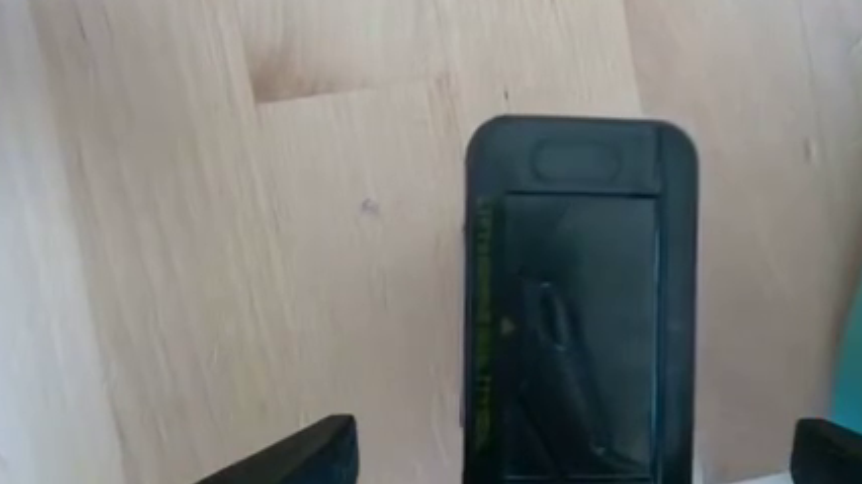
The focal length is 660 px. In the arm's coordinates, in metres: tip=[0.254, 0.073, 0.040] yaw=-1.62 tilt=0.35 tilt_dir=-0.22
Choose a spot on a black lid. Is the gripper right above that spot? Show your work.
Black lid: pixel (581, 329)
Going straight down, the gripper lands at: (584, 446)
Gap right in the image ≈ -0.005 m
Gap up in the image ≈ 0.020 m
Image right, in the arm's axes = (cos(yaw), sin(yaw)) = (cos(-1.62), sin(-1.62)) = (-0.049, -0.999)
Image up, in the arm's axes = (-sin(yaw), cos(yaw)) = (0.999, -0.049)
Move = gap right * image right + gap up * image up = -0.005 * (-0.049, -0.999) + 0.020 * (0.999, -0.049) = (0.020, 0.004) m
Target = tip + move = (0.254, 0.073) + (0.020, 0.004) = (0.274, 0.077) m
Distance to move = sqrt(0.020^2 + 0.004^2) = 0.02040 m
Lined up (within 0.02 m)? 0.02040 >= 0.02, so no
